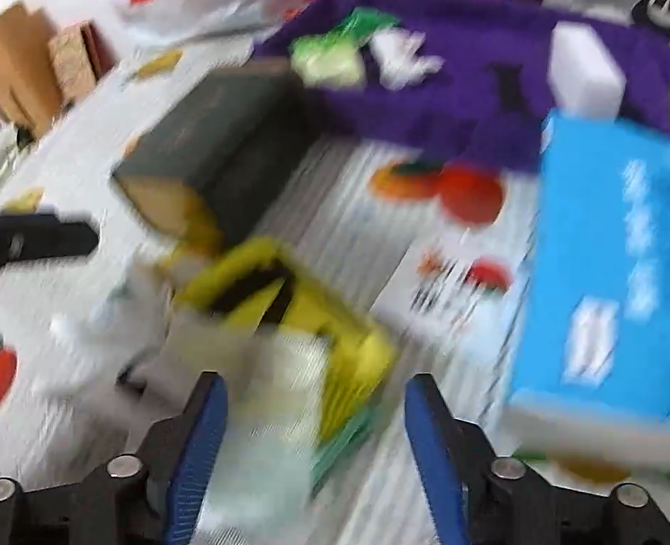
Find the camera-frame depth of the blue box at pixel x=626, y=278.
5.3 inches
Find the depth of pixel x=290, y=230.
10.2 inches
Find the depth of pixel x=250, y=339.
6.8 inches
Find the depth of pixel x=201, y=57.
17.4 inches
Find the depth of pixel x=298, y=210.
10.6 inches
